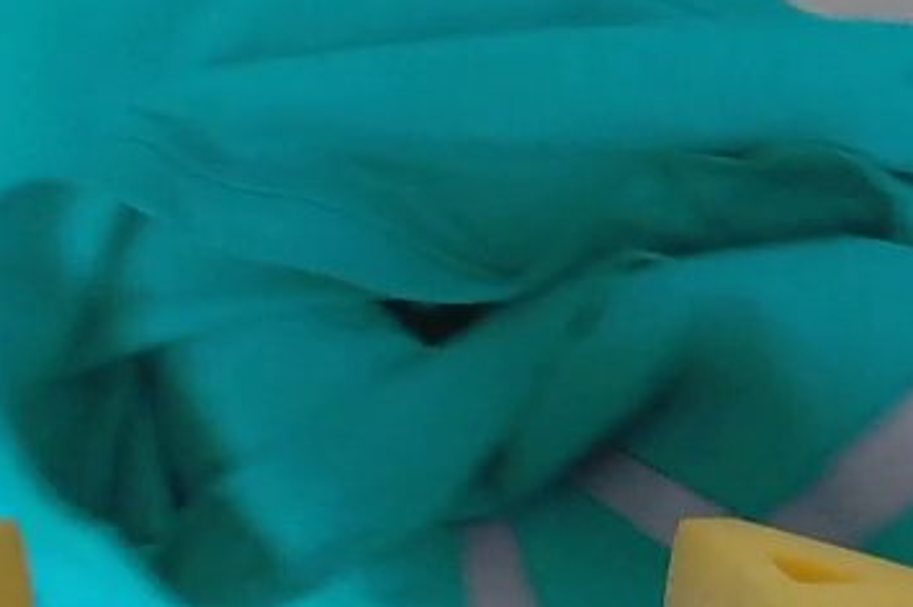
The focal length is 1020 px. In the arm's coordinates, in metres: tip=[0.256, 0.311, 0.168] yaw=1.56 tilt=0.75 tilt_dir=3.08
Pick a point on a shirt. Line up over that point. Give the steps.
Shirt: at (371, 75)
Where the gripper would land: (323, 533)
Offset right in the picture ≈ 0.010 m
Offset up in the picture ≈ 0.090 m
Picture right, in the arm's axes = (cos(yaw), sin(yaw)) = (cos(1.56), sin(1.56)) = (0.011, 1.000)
Picture up, in the arm's axes = (-sin(yaw), cos(yaw)) = (-1.000, 0.011)
Move = offset right * picture right + offset up * picture up = 0.010 * (0.011, 1.000) + 0.090 * (-1.000, 0.011) = (-0.090, 0.011) m
Target = tip + move = (0.256, 0.311) + (-0.090, 0.011) = (0.166, 0.322) m
Length of the move = sqrt((-0.090)^2 + 0.011^2) = 0.091 m
Lined up before the move (within 0.02 m)? 0.091 >= 0.02, so no
